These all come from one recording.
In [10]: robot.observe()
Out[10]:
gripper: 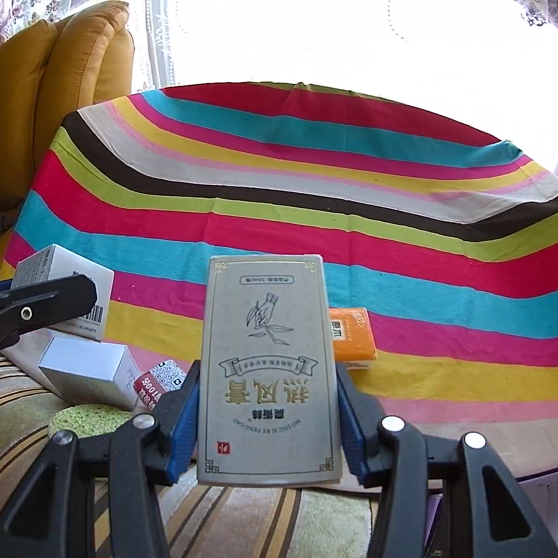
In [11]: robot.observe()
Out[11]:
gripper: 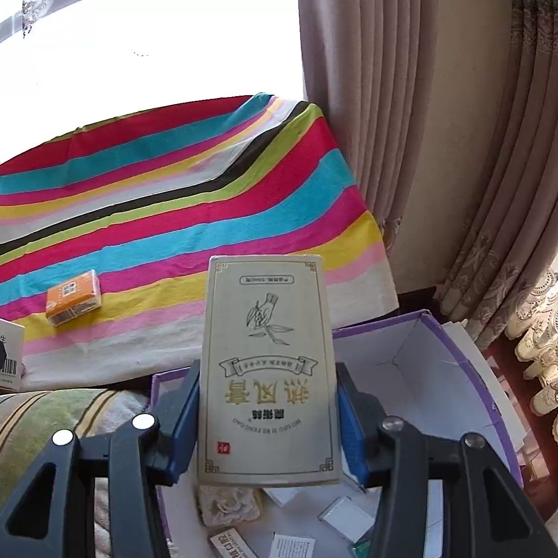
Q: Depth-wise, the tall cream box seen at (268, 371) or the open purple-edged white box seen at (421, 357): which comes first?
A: The tall cream box.
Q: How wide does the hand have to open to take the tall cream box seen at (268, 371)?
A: 50 millimetres.
